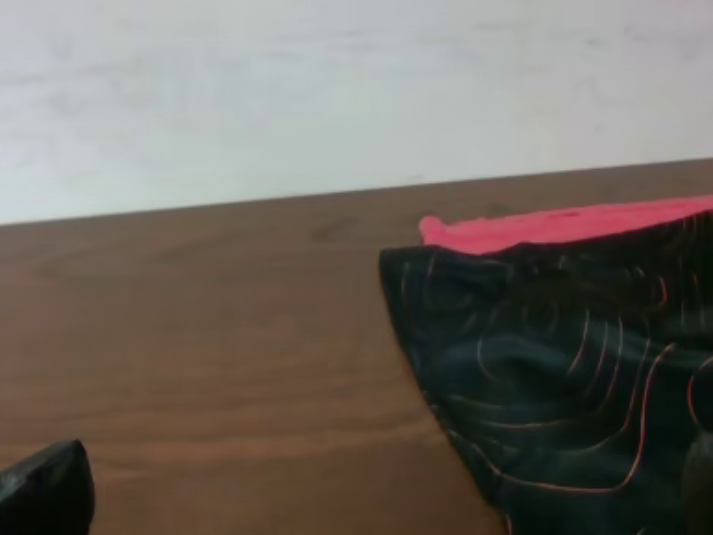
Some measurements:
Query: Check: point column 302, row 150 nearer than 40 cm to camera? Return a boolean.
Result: False
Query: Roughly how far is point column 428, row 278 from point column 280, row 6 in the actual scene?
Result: 28.1 cm.
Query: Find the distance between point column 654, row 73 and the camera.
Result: 58.9 cm.
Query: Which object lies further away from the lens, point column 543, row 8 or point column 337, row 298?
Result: Point column 543, row 8.
